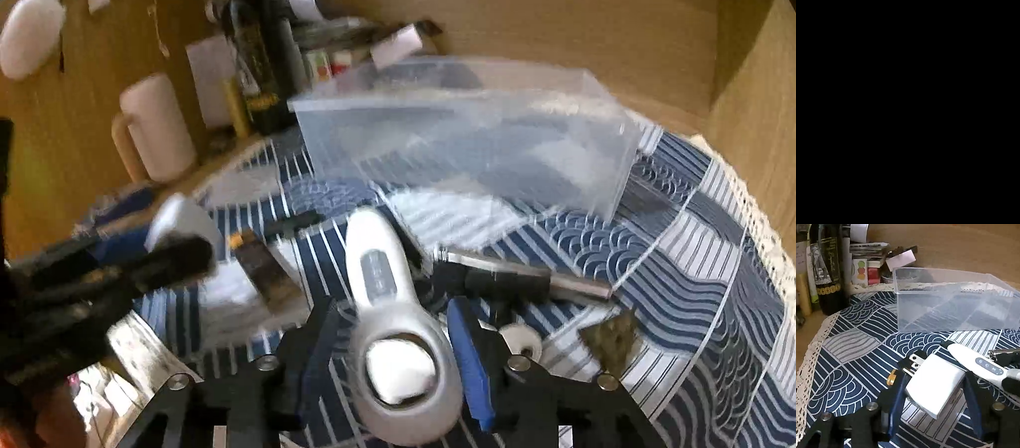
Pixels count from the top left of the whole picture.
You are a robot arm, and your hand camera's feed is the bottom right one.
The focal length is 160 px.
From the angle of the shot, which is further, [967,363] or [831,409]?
[967,363]

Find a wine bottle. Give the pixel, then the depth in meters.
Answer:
[827, 253], 0.246 meters

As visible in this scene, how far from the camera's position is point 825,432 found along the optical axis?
5.9 centimetres

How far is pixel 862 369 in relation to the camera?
195 millimetres

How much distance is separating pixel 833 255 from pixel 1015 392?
1.157 ft

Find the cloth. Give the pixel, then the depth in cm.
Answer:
(863,334), 25.9 cm

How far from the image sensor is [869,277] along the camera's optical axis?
0.359 metres

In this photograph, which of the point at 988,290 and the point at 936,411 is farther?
the point at 988,290

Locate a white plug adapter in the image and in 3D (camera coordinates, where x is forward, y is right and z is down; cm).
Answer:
(936, 389), at (9.8, 1.7, 3.4)

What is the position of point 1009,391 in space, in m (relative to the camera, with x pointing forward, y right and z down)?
(0.135, 0.104, 0.059)

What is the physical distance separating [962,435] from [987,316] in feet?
0.670

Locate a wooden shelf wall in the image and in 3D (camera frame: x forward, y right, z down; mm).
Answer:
[962, 245], at (409, 153, -275)

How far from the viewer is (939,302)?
22.8 cm

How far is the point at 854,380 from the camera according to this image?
17.4 centimetres

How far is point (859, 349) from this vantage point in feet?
0.741

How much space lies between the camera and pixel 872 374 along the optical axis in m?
0.189

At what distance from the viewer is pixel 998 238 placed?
15.12 inches

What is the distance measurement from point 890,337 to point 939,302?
9.2cm

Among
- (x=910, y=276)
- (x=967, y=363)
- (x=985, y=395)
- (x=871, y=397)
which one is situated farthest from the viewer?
(x=910, y=276)

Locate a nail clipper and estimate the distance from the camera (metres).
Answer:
(1011, 353), 0.203 metres

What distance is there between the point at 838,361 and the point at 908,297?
0.420 ft

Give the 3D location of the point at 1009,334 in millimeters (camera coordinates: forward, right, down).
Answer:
(262, 191, -2)
